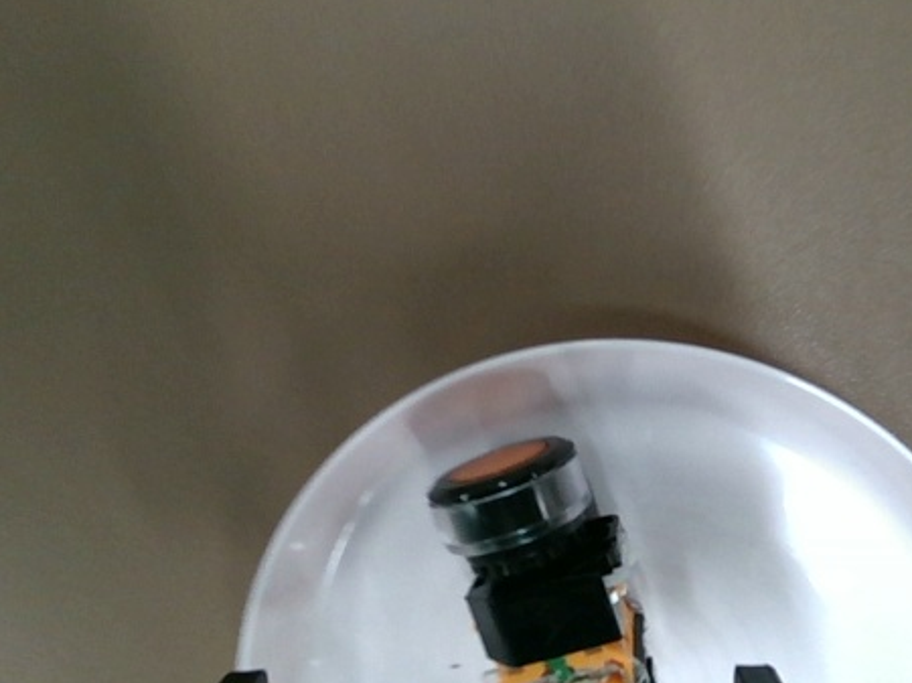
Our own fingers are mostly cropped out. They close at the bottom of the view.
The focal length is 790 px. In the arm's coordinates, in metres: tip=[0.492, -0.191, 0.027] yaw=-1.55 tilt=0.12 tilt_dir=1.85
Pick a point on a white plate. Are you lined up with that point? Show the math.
White plate: at (799, 546)
Where the gripper would land: (507, 666)
Offset right in the picture ~ 0.066 m
Offset up in the picture ~ 0.021 m
Picture right, in the arm's axes = (cos(yaw), sin(yaw)) = (cos(-1.55), sin(-1.55)) = (0.021, -1.000)
Picture up, in the arm's axes = (-sin(yaw), cos(yaw)) = (1.000, 0.021)
Move = offset right * picture right + offset up * picture up = 0.066 * (0.021, -1.000) + 0.021 * (1.000, 0.021) = (0.022, -0.066) m
Goal = tip + move = (0.492, -0.191) + (0.022, -0.066) = (0.514, -0.257) m
Length of the move = sqrt(0.022**2 + (-0.066)**2) = 0.070 m
Lined up (within 0.02 m)? 0.070 >= 0.02, so no
